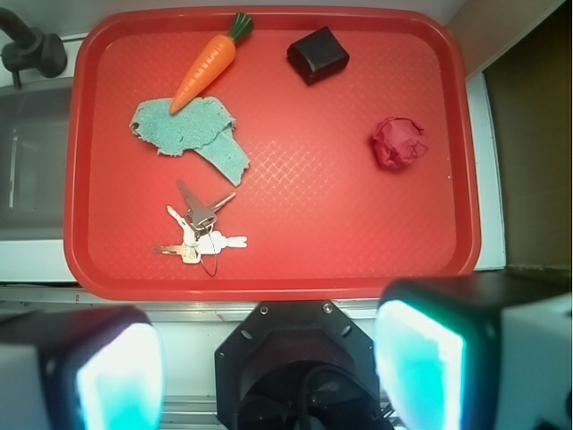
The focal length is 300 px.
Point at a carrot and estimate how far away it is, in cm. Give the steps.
Location: (208, 65)
Endpoints: (173, 99), (251, 21)
Apparent size = √((251 - 173)² + (99 - 21)²) = 110 px
Actual size ≈ 11.5 cm
Depth = focal length × actual size / apparent size = 300 × 11.5 / 110 = 31.4 cm
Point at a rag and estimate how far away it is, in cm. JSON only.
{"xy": [191, 132], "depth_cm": 29.2}
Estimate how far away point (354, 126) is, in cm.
30.4
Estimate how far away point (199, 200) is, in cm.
29.3
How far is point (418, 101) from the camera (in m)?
0.31
